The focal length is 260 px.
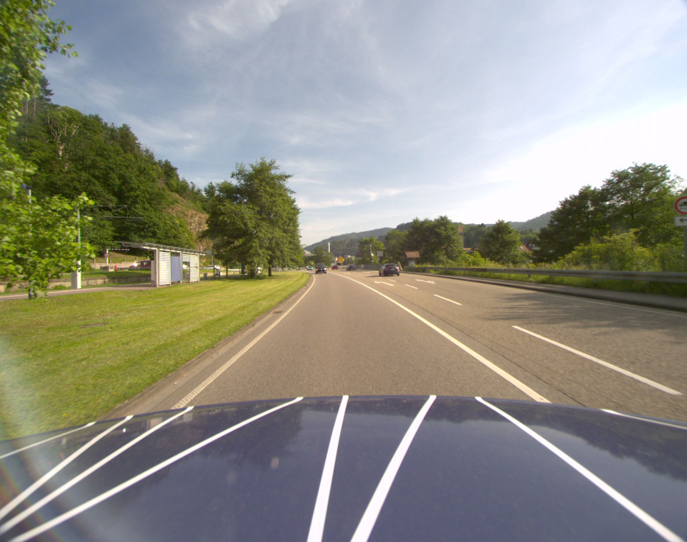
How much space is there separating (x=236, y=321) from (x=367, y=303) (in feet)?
17.0

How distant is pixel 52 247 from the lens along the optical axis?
19.7 feet

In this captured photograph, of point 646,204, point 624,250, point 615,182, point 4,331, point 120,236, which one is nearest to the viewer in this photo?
point 4,331

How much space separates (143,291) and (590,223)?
136ft

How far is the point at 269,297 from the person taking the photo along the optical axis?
530 inches

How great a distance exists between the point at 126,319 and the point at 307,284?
13.6 metres

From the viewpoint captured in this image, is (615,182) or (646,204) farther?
(615,182)

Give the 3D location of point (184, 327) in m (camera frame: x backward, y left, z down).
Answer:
(-7.38, 4.51, 1.60)

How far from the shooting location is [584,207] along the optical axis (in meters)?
29.2

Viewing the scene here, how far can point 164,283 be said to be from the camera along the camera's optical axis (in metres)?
18.1

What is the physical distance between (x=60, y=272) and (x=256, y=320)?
4.60 meters

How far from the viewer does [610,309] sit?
24.3 feet

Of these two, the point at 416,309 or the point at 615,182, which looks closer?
the point at 416,309

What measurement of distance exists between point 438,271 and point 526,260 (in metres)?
15.9

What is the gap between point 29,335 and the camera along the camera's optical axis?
741 cm

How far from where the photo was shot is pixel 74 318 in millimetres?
9432

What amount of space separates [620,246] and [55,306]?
2627 cm

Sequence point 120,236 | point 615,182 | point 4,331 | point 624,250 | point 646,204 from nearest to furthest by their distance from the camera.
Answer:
point 4,331 → point 624,250 → point 646,204 → point 615,182 → point 120,236

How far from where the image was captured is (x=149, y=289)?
16.9 metres

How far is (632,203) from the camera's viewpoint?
27.5m

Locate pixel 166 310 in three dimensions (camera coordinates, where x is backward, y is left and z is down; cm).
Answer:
(-1082, 736, 162)

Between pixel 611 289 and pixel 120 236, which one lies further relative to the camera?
pixel 120 236

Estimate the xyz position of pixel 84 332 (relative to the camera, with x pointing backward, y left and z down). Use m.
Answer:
(-7.82, 7.75, 1.83)
